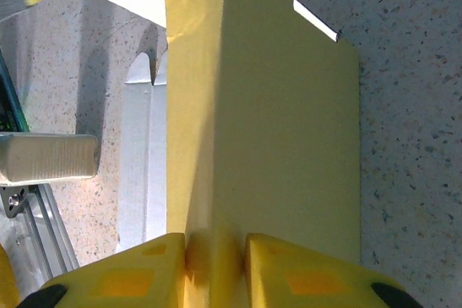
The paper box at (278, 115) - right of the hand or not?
yes
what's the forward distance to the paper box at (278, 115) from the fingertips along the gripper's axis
Around 0.030 metres forward.
